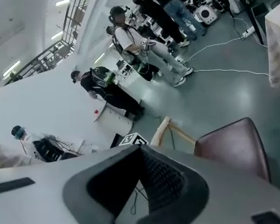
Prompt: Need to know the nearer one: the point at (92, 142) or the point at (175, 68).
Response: The point at (175, 68), I think.

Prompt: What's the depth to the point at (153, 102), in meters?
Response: Close to 2.47 m.

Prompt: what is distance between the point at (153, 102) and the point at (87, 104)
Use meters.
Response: Roughly 1.36 m.

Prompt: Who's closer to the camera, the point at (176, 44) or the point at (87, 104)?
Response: The point at (87, 104) is closer to the camera.

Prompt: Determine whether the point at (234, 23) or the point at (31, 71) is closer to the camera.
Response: Closer: the point at (234, 23)

